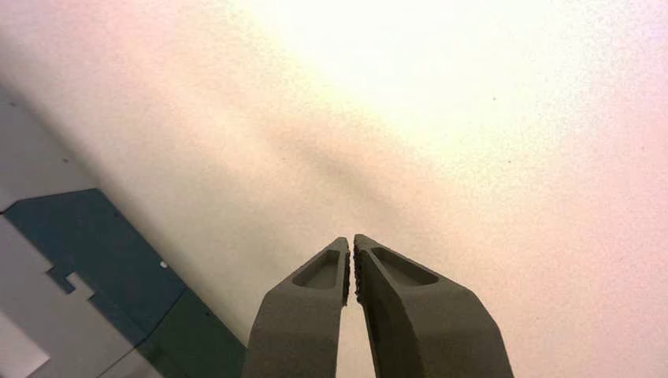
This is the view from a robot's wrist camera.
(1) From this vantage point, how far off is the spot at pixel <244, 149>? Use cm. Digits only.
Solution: 27.1
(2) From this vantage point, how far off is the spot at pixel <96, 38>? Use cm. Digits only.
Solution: 25.3
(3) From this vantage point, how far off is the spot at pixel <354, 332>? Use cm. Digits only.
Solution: 29.5
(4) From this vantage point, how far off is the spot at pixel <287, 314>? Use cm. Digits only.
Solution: 7.4
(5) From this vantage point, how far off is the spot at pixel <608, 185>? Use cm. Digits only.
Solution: 31.3
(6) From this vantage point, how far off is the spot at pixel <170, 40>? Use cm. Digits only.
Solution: 25.9
